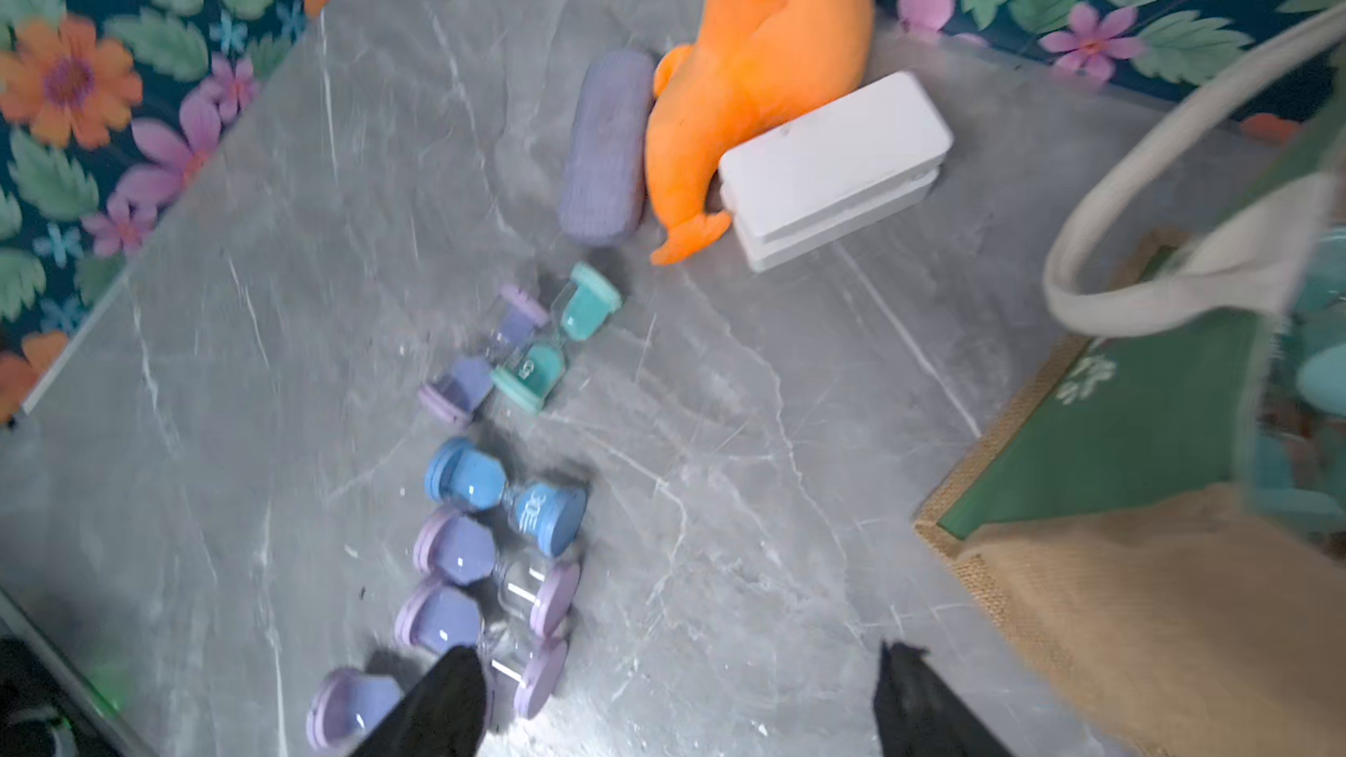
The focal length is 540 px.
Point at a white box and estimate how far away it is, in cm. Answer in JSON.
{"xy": [828, 156], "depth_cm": 35.5}
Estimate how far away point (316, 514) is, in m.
0.416
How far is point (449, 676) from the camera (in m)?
0.087
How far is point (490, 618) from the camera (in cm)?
37.2
